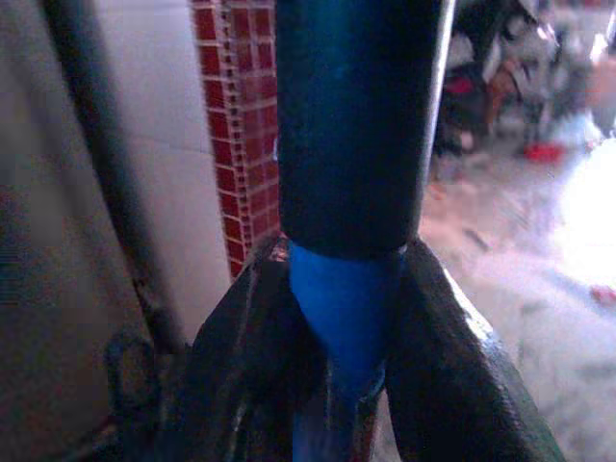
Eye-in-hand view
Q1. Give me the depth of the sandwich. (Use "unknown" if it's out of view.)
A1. unknown

Q2. Between the point at (220, 53) and the brick pillar @ (230, 115), what's the distance? (Use "unknown" if it's out of view.)
A2. 9.4 cm

